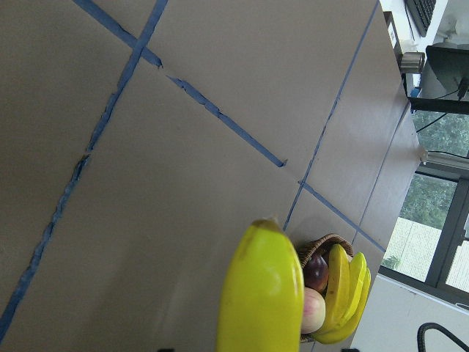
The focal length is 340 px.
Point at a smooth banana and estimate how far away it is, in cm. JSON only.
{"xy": [335, 300], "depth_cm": 64.6}
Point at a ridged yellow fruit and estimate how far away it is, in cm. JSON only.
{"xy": [338, 335], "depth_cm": 67.4}
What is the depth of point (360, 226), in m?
0.943
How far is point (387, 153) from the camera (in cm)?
96.7
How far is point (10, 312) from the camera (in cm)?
28.0
